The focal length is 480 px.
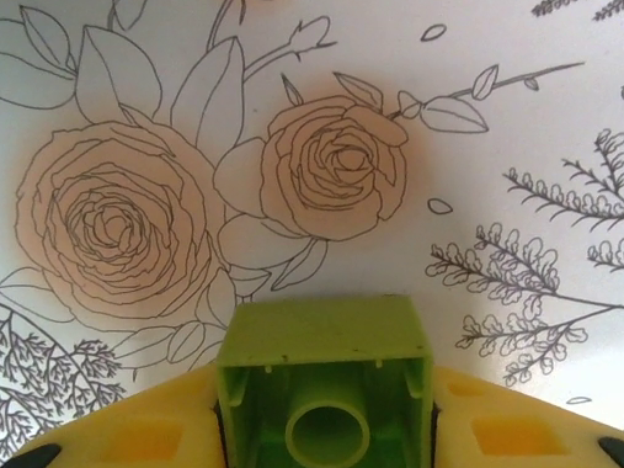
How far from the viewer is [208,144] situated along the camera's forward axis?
0.09 metres

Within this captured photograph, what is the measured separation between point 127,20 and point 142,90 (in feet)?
0.04

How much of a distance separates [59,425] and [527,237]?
0.335 feet

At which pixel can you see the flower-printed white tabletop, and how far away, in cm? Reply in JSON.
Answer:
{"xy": [537, 41], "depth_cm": 7.8}

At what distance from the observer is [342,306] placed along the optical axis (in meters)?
0.09

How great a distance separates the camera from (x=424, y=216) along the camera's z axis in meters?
0.09

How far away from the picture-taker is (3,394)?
101mm

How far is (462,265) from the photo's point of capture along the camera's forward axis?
0.09 metres

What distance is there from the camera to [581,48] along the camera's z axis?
0.255ft

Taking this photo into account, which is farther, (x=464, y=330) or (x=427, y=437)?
(x=464, y=330)

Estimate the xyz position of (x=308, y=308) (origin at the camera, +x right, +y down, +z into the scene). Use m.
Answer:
(-0.001, 0.013, 0.088)

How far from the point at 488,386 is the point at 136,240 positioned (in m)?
0.07

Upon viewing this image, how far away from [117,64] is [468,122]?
6.1 centimetres

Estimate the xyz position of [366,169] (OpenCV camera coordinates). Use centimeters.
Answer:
(1.0, -1.2, 8.5)

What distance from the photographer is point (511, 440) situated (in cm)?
7.1

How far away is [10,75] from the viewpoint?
8.2 cm
